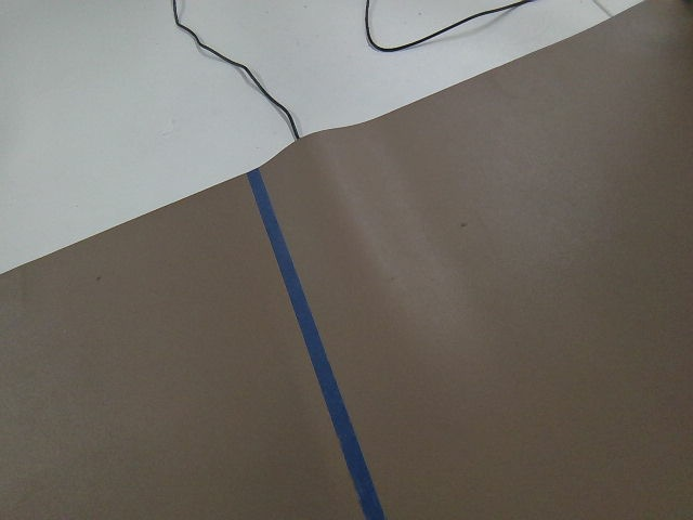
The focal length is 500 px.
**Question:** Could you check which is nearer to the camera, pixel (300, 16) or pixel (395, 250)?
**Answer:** Pixel (395, 250).

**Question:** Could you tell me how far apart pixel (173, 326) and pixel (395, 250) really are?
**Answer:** ~6.2 in.

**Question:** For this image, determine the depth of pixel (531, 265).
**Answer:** ~12.3 in.

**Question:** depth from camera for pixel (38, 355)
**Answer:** ~13.7 in.

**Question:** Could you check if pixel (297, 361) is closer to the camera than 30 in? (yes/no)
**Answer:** Yes.

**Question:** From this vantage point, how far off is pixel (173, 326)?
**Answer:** ~13.4 in.

